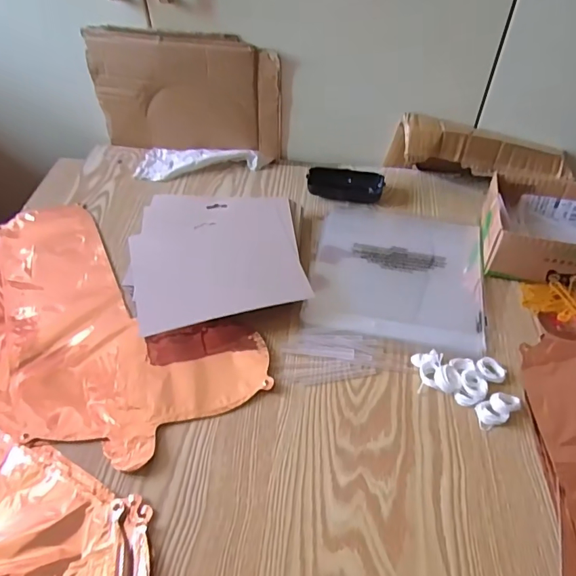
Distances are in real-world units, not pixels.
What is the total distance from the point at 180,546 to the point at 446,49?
73.8 cm

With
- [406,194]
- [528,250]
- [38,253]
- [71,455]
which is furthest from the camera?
[406,194]

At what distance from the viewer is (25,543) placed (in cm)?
37.5

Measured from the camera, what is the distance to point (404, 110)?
2.471 ft

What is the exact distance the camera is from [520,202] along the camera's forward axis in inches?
24.45

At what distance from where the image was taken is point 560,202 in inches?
24.21

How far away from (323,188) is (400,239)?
5.37 inches

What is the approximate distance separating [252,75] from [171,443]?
1.671 feet

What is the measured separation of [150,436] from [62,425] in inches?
3.46

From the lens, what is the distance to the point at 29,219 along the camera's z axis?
2.143 feet

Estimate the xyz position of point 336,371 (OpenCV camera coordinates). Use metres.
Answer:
(0.051, 0.088, 0.489)

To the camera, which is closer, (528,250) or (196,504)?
(196,504)

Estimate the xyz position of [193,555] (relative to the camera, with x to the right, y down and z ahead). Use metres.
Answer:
(-0.076, 0.216, 0.376)

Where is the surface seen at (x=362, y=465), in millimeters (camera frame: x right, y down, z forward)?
(68, 162, 424)

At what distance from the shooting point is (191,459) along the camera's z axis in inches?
16.88

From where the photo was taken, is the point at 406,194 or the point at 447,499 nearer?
the point at 447,499

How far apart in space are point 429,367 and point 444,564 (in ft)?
0.584

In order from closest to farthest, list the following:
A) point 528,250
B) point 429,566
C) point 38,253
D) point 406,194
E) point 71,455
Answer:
1. point 429,566
2. point 71,455
3. point 528,250
4. point 38,253
5. point 406,194

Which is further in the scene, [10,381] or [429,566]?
[10,381]

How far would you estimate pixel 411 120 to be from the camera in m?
0.674

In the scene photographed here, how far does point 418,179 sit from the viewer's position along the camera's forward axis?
28.26 inches

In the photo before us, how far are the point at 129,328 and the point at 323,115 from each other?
46.0cm

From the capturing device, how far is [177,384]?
479 millimetres
